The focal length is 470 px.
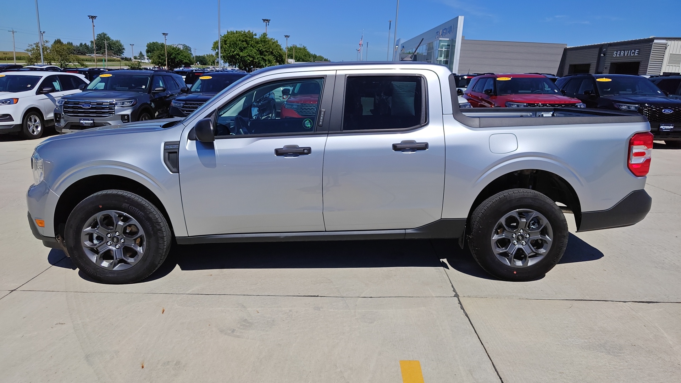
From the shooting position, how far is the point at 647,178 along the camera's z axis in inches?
349

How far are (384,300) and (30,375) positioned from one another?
8.29ft

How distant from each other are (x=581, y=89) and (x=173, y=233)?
1336cm

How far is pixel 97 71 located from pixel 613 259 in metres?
27.7

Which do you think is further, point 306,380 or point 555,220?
point 555,220

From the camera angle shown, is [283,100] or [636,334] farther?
[283,100]

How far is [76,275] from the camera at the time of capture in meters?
4.48

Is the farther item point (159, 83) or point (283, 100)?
point (159, 83)

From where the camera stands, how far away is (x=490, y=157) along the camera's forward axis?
159 inches

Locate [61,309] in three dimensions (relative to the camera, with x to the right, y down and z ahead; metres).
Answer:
(-2.24, 0.95, 3.80)

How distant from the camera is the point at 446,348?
3.26 m

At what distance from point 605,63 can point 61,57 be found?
57.7m

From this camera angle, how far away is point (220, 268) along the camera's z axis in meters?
4.60

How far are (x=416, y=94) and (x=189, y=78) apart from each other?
20.6 m

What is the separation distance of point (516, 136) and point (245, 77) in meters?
2.43

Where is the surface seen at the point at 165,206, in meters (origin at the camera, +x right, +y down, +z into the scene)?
(-1.52, 0.13, 4.10)

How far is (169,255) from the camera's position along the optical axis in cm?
500

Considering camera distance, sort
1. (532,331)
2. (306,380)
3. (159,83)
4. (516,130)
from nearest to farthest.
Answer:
(306,380)
(532,331)
(516,130)
(159,83)

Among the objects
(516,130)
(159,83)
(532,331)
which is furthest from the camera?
(159,83)

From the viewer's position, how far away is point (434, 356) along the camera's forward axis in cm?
318

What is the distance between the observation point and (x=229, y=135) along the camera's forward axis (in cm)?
405

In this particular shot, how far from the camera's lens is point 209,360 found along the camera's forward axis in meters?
3.13

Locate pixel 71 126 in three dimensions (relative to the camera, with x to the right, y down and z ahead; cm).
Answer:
(-658, -160, 1155)
